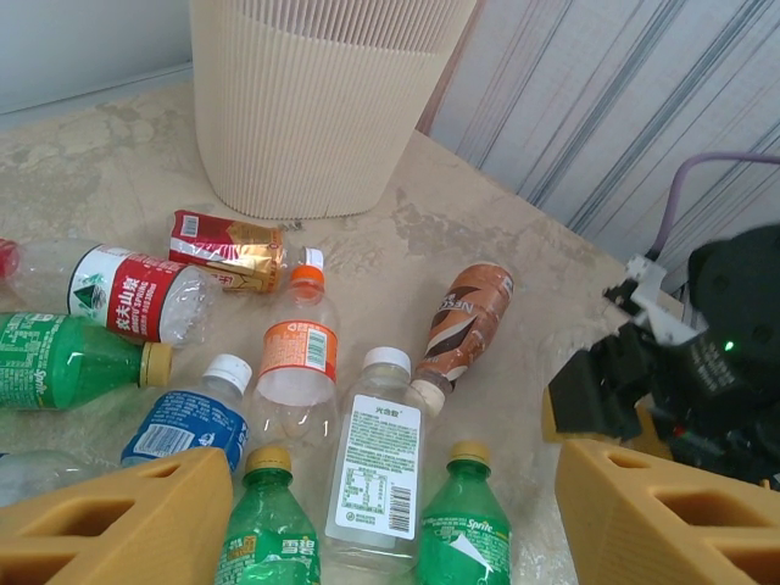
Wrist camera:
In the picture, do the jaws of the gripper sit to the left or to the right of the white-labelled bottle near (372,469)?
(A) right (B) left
A
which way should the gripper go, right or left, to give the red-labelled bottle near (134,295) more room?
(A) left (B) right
B
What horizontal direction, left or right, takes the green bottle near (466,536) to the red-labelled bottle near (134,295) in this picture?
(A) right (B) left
B
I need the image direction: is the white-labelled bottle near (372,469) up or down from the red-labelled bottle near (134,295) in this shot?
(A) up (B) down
B
